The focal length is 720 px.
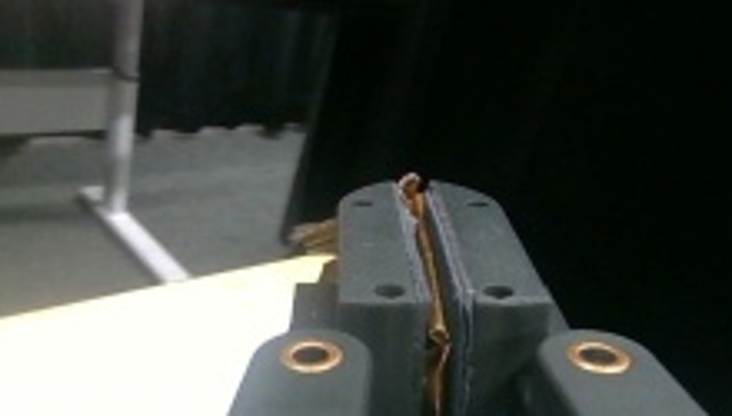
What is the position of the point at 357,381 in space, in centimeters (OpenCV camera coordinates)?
(-0.1, 1.7, 7.0)

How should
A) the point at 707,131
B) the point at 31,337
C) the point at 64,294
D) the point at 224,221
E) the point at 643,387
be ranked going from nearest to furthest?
the point at 643,387, the point at 31,337, the point at 707,131, the point at 64,294, the point at 224,221

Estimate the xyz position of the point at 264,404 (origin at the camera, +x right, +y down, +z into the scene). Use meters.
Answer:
(-0.010, 0.018, 0.066)

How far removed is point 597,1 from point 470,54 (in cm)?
25.4

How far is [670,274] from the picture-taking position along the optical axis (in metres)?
1.11

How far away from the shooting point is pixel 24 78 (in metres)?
1.64

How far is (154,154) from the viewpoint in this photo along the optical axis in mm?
2296

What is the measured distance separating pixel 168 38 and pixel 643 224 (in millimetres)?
1613

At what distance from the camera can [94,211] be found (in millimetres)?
1885

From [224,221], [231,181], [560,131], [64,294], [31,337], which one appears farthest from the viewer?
[231,181]

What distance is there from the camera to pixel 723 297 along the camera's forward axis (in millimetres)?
1053

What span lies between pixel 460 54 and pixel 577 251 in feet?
1.40

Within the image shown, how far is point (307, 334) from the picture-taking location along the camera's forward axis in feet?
0.26

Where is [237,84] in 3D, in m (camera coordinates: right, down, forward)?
(-0.433, -0.411, 2.484)

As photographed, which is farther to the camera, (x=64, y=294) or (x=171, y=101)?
(x=171, y=101)

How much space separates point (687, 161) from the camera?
1087 mm

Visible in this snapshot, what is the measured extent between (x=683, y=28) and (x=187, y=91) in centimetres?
166.2

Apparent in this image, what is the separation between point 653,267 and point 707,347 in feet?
0.47

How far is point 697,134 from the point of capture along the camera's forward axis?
107.6cm

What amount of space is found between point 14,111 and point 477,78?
1.04 metres

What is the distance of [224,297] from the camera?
0.54 meters

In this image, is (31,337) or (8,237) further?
(8,237)
